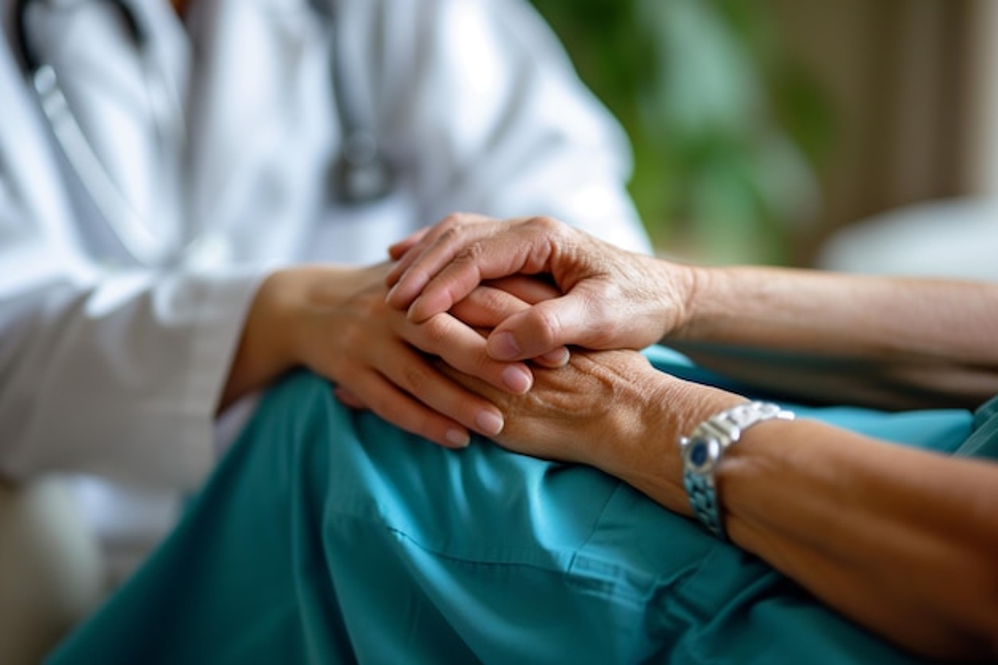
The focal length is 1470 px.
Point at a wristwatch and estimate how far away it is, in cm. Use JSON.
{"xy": [713, 453], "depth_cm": 71.7}
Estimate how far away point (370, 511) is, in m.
0.791
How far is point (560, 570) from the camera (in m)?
0.733
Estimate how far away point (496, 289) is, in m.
0.850
